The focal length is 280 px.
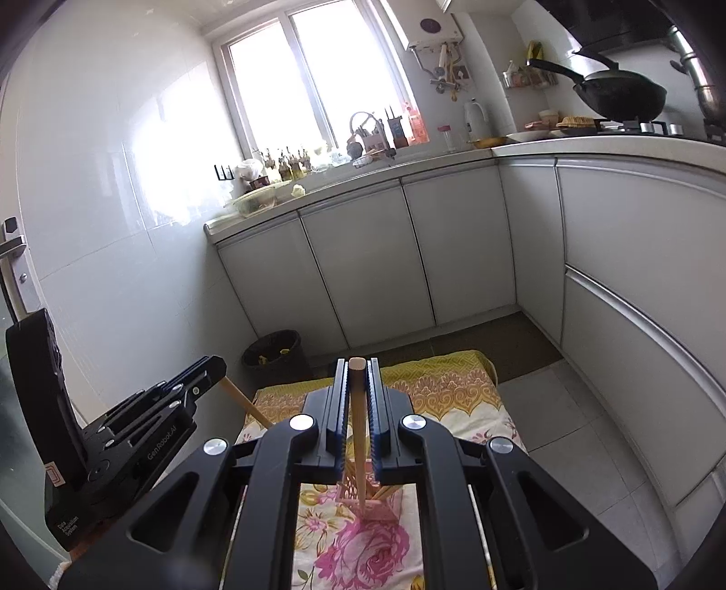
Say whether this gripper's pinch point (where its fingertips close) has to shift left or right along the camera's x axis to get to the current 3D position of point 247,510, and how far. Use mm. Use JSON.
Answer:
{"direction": "left", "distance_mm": 25}

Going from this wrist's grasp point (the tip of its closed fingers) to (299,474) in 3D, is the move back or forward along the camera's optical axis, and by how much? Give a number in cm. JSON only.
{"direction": "back", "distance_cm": 6.6}

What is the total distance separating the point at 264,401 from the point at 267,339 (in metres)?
0.491

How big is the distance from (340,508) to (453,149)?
5.235 ft

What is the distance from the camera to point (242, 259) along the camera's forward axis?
1101 mm

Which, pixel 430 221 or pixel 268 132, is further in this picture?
pixel 268 132

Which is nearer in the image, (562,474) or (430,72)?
(562,474)

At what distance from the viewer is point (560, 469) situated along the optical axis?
0.515 m

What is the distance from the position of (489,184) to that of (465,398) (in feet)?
2.722

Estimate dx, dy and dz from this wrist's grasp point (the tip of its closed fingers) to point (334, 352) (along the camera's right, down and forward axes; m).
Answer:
(-0.111, 0.206, 1.152)

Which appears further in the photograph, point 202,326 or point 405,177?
point 405,177

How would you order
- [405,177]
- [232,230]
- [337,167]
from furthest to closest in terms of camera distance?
[337,167]
[232,230]
[405,177]

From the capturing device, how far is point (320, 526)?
36.2 cm

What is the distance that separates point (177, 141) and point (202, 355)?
90.5cm

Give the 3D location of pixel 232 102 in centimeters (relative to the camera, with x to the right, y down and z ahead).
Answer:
(-82.1, -129.1, 135.0)

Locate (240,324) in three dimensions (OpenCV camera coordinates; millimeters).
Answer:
(-513, 103, 1141)

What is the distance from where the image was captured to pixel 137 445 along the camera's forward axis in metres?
0.083

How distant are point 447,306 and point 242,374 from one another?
90.9 cm

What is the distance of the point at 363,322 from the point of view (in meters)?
1.210

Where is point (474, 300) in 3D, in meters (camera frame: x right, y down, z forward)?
(0.511, 0.001, 1.162)

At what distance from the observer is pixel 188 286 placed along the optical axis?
859 millimetres

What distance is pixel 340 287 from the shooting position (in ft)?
3.753

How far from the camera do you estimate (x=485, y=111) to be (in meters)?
1.115

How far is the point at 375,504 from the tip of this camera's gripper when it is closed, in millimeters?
294

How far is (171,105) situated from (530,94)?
1.708 m

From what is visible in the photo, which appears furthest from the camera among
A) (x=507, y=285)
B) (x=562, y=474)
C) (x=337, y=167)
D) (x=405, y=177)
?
(x=337, y=167)

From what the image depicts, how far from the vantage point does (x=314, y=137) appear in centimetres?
148.0
